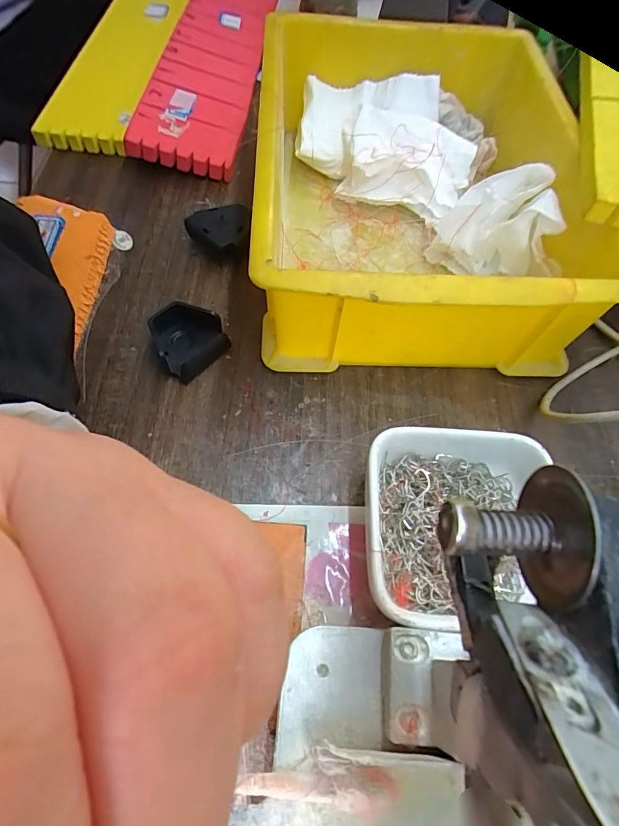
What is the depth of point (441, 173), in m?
0.270
